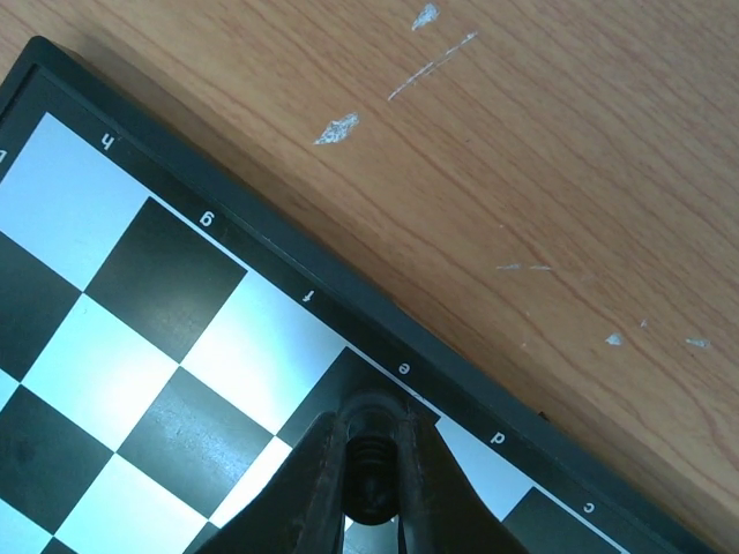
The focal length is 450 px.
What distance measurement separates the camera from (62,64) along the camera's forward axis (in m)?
0.112

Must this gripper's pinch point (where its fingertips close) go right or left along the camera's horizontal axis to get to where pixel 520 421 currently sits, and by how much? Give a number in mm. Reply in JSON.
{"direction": "right", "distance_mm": 39}

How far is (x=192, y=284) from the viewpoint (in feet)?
0.382

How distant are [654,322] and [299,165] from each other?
11.2cm

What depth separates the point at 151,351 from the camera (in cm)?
11.9

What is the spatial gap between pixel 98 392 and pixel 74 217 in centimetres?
4.7

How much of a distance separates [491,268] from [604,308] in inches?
1.39

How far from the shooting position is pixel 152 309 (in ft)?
0.385

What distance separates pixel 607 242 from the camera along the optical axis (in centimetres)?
12.9

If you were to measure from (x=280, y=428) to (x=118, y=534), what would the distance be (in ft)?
0.185

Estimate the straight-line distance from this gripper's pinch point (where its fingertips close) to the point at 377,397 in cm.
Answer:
1.8

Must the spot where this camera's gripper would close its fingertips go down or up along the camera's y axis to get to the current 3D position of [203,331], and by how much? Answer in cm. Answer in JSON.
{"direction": "up", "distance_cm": 1.9}

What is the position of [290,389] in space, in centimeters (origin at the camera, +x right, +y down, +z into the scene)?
(-2.1, 3.0, 11.9)

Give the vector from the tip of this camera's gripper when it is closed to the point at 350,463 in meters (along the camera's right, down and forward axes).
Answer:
(-0.005, 0.000, -0.013)

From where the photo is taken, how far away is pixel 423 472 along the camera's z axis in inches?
2.62

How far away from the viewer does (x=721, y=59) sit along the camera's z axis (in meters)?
0.122

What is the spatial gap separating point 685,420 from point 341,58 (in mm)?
146

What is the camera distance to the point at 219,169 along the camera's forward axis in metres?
0.128

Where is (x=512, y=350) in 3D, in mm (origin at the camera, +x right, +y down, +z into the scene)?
(42, 22, 133)

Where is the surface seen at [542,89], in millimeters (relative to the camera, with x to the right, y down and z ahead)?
(48, -52, 124)

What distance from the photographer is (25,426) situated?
122mm

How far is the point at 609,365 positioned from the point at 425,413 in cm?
5.9
